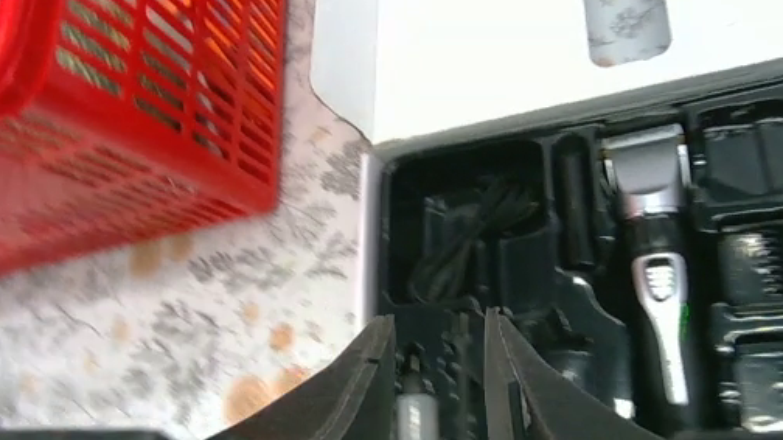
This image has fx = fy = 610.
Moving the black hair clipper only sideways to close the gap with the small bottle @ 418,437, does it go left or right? left
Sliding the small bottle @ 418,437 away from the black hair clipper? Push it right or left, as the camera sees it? left
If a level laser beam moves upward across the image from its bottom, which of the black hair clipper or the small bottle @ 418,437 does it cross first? the small bottle
